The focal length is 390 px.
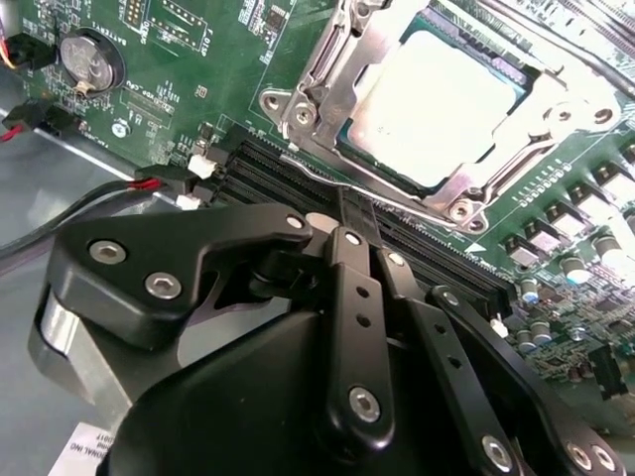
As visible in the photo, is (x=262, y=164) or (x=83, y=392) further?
(x=262, y=164)

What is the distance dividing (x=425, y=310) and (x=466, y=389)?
25 mm

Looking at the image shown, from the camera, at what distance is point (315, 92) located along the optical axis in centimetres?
13.3

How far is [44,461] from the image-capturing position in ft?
0.341

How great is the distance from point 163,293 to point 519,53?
0.116 metres

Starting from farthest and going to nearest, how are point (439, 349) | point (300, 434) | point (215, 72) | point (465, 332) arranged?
point (215, 72), point (465, 332), point (439, 349), point (300, 434)

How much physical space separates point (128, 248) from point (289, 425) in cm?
4.5

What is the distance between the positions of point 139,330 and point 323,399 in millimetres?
34

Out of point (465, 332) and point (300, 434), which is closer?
point (300, 434)

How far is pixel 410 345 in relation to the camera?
92mm

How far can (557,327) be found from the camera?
0.620ft

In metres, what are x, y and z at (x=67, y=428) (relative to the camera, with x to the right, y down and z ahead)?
(-0.071, 0.055, 0.110)

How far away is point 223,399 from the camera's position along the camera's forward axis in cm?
6.2

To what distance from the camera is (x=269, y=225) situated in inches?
4.19

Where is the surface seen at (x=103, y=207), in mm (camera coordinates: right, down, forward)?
(-71, -9, 131)

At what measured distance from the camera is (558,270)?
166mm

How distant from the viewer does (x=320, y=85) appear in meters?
0.131
